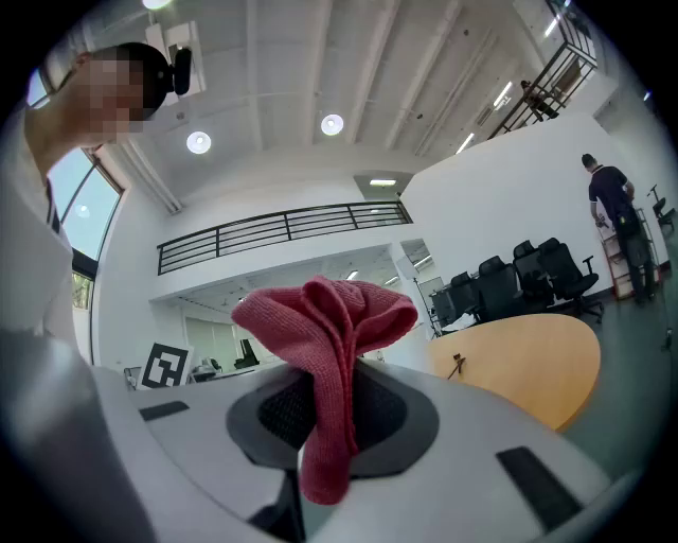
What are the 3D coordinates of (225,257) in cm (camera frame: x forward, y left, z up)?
(280.8, 221.7, 45.2)

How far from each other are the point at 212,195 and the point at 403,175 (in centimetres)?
615.2

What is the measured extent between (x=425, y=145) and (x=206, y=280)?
8368mm

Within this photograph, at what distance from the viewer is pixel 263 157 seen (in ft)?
13.030

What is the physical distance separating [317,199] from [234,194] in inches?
90.66

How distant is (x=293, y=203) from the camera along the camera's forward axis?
3.797 metres

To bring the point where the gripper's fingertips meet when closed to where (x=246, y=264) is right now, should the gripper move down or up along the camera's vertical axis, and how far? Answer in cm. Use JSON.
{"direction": "up", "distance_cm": 34.6}

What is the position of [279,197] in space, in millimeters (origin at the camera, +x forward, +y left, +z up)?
(3790, 1492, 2147)

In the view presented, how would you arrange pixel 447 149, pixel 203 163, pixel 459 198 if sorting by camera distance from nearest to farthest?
pixel 459 198
pixel 203 163
pixel 447 149

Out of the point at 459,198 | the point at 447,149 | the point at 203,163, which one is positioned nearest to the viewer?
the point at 459,198

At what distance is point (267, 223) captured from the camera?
333.7cm

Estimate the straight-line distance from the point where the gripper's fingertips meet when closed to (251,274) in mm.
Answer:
3286

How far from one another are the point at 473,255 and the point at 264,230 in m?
4.378

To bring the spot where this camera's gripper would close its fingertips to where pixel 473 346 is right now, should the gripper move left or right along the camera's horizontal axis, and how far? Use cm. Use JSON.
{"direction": "right", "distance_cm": 69.3}

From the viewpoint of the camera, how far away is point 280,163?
403.1cm

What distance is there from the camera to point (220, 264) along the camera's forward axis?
9.057 ft

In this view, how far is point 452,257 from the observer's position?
3009 mm

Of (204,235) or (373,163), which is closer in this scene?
(204,235)

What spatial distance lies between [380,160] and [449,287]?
4838 mm

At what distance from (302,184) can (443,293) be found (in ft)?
14.241

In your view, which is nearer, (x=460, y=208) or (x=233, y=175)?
(x=460, y=208)

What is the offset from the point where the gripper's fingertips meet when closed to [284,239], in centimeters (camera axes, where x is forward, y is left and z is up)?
(323.2, 112.1, 93.8)

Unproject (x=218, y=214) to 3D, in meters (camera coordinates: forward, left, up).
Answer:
(3.380, 2.995, 1.660)

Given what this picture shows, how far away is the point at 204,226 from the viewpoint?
10.525 feet

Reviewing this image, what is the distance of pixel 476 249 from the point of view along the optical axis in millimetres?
2470

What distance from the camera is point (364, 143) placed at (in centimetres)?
473.0
